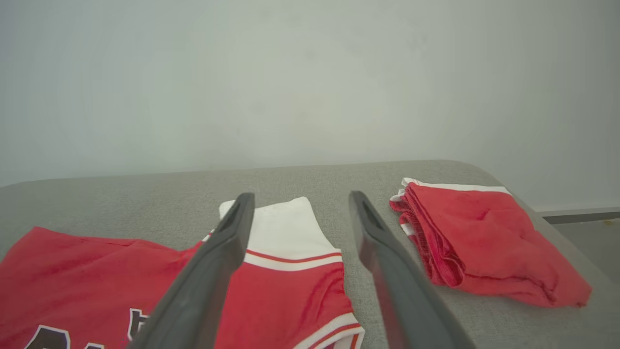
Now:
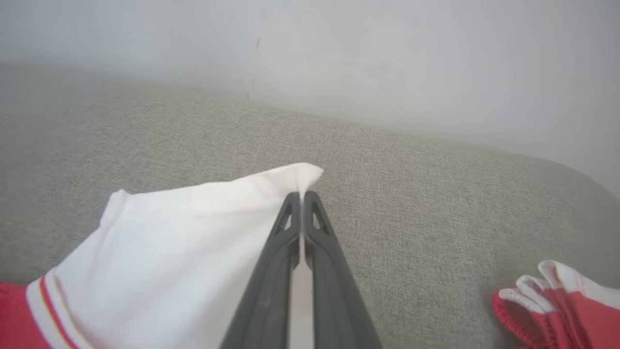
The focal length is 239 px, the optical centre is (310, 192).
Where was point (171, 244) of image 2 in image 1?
hidden
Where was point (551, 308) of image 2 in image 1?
[407, 192]
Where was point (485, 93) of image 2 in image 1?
[387, 137]
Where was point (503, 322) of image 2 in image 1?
[398, 210]
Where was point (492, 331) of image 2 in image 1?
[397, 218]
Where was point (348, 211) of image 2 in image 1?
[320, 193]
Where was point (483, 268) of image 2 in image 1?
[390, 200]
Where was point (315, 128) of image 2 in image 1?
[295, 169]
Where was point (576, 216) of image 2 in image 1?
[441, 175]
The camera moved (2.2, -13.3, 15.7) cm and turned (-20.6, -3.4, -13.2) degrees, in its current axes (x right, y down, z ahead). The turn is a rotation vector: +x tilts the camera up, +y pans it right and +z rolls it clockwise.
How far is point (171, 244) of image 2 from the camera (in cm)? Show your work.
Same point in image 1: hidden, so can't triangulate
Depth by eye ≈ 14.7 cm
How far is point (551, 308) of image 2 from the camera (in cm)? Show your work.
Same point in image 1: (407, 192)
Lens distortion: too large to triangulate
Depth by eye ≈ 11.7 cm
